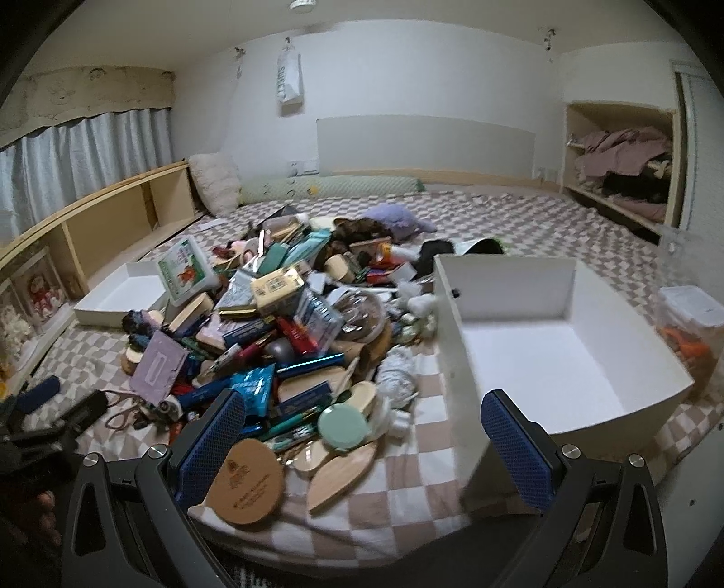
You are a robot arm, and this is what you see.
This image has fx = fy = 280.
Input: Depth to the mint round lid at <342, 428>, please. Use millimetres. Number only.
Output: 266
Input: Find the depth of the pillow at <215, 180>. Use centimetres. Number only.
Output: 104.1
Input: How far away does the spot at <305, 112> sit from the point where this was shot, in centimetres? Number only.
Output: 111.0
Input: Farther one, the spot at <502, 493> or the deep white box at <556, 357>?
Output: deep white box at <556, 357>
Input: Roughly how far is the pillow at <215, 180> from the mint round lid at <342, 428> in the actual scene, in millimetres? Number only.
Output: 1241
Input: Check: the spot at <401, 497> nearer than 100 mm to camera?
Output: no
